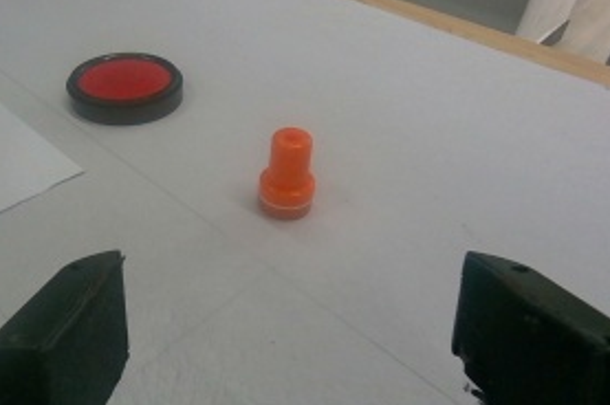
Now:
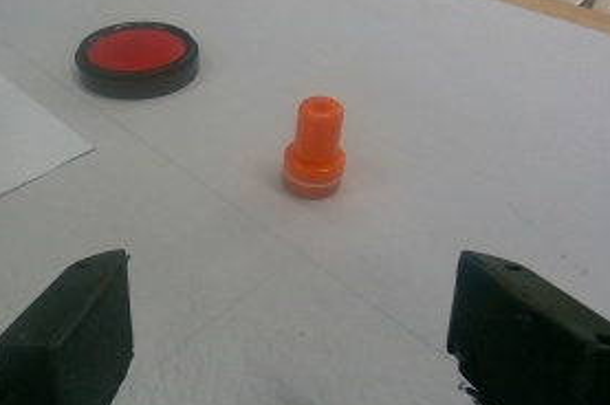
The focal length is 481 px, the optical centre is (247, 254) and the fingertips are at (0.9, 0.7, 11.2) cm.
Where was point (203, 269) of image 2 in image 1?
[183, 283]
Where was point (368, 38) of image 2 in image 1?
[340, 72]
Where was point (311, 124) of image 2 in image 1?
[284, 153]
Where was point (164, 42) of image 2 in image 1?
[150, 73]
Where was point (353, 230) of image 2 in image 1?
[321, 248]
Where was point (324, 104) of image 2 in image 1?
[295, 134]
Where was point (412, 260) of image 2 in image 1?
[375, 277]
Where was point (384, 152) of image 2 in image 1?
[351, 178]
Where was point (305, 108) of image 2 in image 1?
[277, 138]
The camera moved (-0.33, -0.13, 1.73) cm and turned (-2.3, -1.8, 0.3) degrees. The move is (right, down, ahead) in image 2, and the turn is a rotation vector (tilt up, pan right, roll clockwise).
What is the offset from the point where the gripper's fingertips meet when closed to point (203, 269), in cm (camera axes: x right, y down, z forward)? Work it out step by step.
Same point in image 1: (183, 283)
Lens distortion: small
Without the rotation = (183, 283) rotated by (2.3, 1.8, -0.3) degrees = (199, 264)
Shift in y = 264 − 269 = -5 px, too small to triangulate
Depth ≈ 18.0 cm
Right of the camera = (x − centre x) × depth / focal length = (203 − 247) × 18.0 / 481 = -1.6 cm
Down from the camera = (y − centre y) × depth / focal length = (269 − 254) × 18.0 / 481 = 0.6 cm
From the fingertips = (right, down, depth) − fingertips = (-1.6, 0.6, 18.0) − (0.9, 0.7, 11.2) = (-2.5, -0.1, 6.8) cm
Between the fingers? no
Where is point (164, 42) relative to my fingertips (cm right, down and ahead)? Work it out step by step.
Same point in image 1: (150, 73)
Lens distortion: small
Without the rotation = (150, 73) rotated by (2.3, 1.8, -0.3) degrees = (163, 52)
Shift in y = 52 − 42 = 10 px
Pixels from centre = 52 − 254 = -202 px
Depth = (focal length × move down − pixels from centre × move ahead) / shift = (481 × (-0.13) − (-202) × 1.73) / 10 = (-62.53 − (-349.46)) / 10 = 286.93 / 10 = 28.7 cm
Right of the camera = (x − centre x) × depth / focal length = (164 − 247) × 28.7 / 481 = -5.0 cm
Down from the camera = (y − centre y) × depth / focal length = (42 − 254) × 28.7 / 481 = -12.6 cm
From the fingertips = (right, down, depth) − fingertips = (-5.0, -12.6, 28.7) − (0.9, 0.7, 11.2) = (-5.9, -13.3, 17.5) cm
Between the fingers? no
